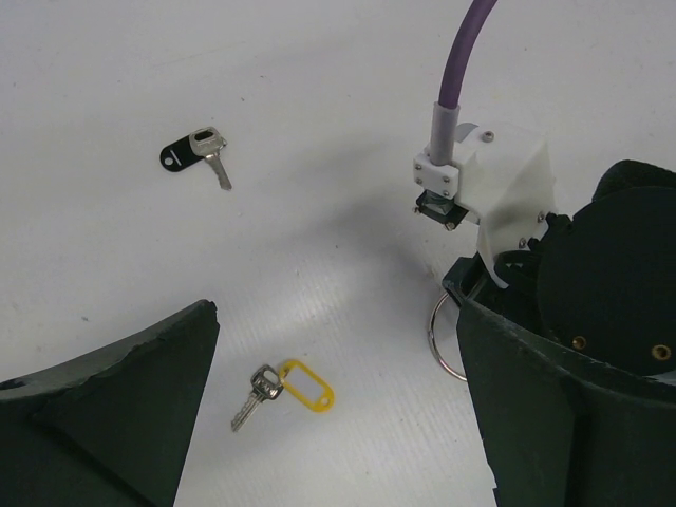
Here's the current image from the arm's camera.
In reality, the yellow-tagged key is 2.2cm wide.
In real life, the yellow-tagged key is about 4.9cm long.
